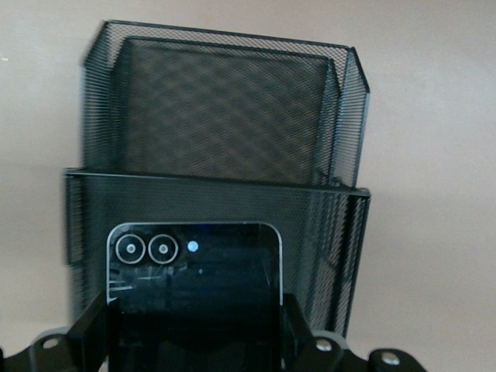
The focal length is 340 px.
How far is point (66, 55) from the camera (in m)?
0.384
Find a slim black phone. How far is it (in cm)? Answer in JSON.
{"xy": [194, 288], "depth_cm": 13.9}
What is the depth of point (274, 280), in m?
0.141
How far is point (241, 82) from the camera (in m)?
0.399
